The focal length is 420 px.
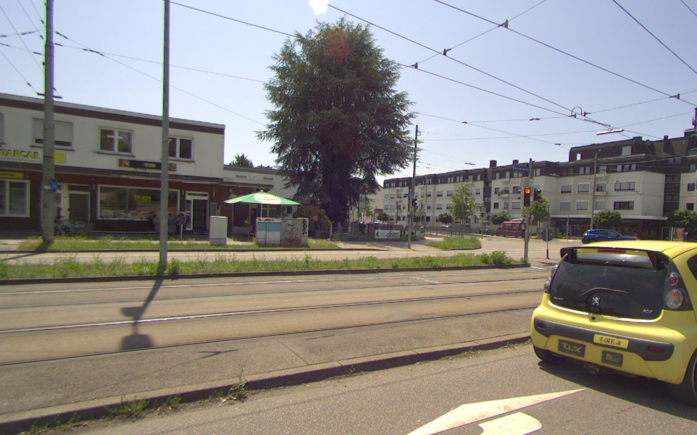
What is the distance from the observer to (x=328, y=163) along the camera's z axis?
38.3 metres

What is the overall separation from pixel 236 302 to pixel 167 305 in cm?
109

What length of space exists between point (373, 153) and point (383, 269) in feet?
81.1

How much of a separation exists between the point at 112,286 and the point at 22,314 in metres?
2.39

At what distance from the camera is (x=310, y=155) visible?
4072 cm

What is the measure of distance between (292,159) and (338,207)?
5816mm

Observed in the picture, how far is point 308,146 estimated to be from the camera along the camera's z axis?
38.9m

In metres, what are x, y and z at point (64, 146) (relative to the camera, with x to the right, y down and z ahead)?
(-15.38, -3.69, 23.64)

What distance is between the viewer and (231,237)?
2434cm

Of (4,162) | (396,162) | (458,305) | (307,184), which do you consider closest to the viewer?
(458,305)

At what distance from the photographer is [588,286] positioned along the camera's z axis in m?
4.27

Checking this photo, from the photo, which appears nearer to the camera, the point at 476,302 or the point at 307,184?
the point at 476,302

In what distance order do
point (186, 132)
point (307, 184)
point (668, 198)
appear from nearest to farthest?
point (186, 132), point (307, 184), point (668, 198)

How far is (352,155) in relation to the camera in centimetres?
4106

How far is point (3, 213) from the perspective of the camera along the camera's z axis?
23.9 metres

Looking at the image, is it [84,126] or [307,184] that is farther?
[307,184]

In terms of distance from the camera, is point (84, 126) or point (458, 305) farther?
point (84, 126)

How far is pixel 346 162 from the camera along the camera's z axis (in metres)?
40.5

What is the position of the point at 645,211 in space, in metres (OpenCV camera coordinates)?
(44.49, -0.93, 61.69)

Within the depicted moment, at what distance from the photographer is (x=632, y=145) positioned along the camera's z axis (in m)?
64.8

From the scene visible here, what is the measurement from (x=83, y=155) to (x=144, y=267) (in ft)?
58.4

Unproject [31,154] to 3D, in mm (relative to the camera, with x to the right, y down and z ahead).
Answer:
(-16501, -3151, 22839)

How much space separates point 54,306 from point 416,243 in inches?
926
